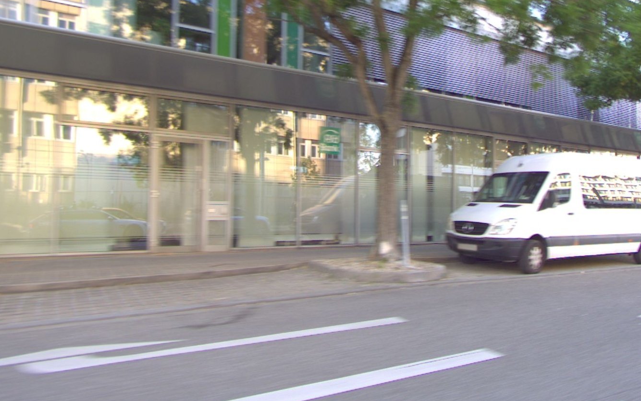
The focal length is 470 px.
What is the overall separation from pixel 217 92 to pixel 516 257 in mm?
7631

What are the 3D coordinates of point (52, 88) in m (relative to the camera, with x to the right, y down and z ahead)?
(-5.48, -2.21, 9.91)

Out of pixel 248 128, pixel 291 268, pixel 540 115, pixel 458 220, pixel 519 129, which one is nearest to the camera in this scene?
pixel 291 268

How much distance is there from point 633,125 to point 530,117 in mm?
5251

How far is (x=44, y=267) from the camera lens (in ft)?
27.8

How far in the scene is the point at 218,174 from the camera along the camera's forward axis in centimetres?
1183

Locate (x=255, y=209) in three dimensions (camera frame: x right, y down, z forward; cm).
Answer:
(-166, 21, 1229)

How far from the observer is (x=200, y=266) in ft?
28.3

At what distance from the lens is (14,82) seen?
9910mm

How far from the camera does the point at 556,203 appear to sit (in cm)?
1001

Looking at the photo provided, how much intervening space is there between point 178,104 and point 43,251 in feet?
14.4

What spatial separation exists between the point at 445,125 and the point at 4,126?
11709mm

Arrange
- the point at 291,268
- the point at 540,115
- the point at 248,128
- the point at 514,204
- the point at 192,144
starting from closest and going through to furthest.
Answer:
1. the point at 291,268
2. the point at 514,204
3. the point at 192,144
4. the point at 248,128
5. the point at 540,115

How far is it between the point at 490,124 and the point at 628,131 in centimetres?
637

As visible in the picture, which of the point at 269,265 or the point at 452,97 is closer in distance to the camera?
the point at 269,265

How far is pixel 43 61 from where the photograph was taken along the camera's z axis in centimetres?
954

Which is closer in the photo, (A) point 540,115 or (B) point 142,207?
(B) point 142,207

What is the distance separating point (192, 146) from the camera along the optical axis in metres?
11.2

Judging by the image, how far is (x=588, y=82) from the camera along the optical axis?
1310cm

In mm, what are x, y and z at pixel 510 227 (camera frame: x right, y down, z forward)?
(3830, 529, 9368)

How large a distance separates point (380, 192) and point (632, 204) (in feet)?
23.0

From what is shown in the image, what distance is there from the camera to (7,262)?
8934mm

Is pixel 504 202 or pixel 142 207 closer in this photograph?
pixel 504 202
